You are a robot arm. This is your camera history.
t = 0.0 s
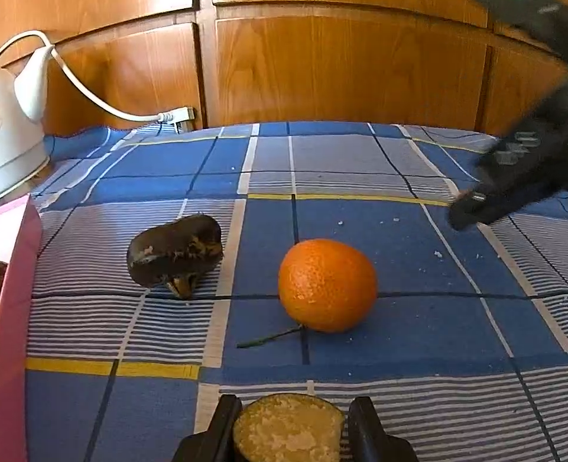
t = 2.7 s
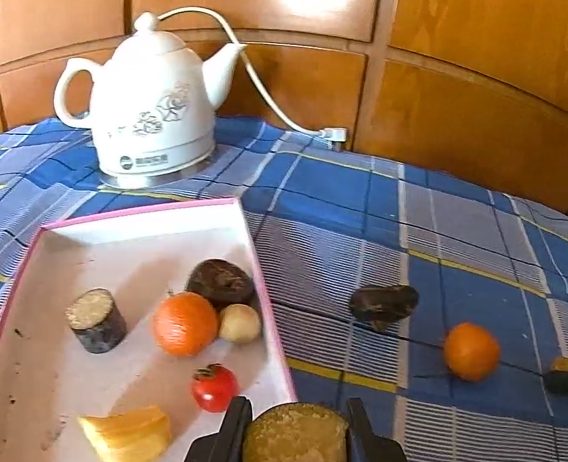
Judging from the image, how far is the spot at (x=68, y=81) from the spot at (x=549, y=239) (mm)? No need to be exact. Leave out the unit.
653

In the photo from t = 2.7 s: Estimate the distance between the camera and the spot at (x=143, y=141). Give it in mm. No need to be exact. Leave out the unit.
367

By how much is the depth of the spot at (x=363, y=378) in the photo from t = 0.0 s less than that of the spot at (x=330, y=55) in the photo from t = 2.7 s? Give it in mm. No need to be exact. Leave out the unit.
348

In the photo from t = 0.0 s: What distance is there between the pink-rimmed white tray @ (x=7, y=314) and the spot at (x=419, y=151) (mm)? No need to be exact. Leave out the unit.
379

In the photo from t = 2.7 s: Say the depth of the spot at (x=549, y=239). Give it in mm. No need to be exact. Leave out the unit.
403

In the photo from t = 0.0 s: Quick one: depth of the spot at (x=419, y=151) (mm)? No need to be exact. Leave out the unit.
367

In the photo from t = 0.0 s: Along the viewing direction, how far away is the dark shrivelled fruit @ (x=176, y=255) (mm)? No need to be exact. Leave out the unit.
151

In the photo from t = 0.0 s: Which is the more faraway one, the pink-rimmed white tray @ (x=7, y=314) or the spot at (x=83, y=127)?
spot at (x=83, y=127)

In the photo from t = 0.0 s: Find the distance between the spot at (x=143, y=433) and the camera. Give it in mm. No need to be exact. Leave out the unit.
105

